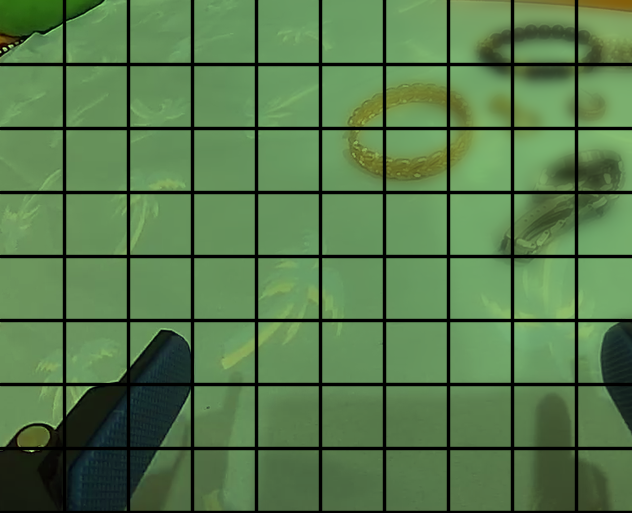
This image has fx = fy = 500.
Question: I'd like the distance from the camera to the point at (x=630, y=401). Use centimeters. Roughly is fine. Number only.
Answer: 9

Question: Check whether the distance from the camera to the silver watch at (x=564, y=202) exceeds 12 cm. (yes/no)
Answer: yes

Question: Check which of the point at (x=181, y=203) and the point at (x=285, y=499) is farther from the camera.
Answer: point at (x=181, y=203)

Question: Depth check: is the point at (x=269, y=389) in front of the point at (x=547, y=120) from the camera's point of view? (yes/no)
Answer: yes

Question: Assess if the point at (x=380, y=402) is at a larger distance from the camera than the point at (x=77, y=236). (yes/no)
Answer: no

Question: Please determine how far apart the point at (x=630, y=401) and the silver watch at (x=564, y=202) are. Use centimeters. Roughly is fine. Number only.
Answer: 9

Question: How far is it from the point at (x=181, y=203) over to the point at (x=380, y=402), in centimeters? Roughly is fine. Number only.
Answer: 13

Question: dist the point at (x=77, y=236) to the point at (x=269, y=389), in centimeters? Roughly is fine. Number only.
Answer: 13

